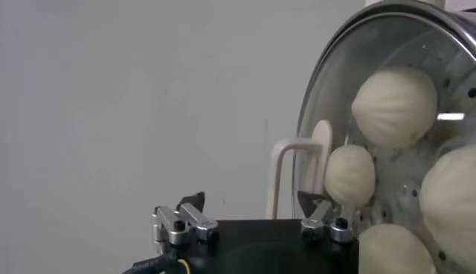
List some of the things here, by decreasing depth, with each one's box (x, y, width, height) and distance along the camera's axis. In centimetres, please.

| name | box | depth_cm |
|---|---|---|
| white steamed bun | [324, 145, 51, 61] | 27.7 |
| clear glass lid | [293, 14, 183, 259] | 23.3 |
| white steamed bun | [358, 224, 79, 50] | 21.0 |
| white steamed bun | [352, 66, 85, 82] | 20.3 |
| white steamed bun | [419, 144, 57, 128] | 14.0 |

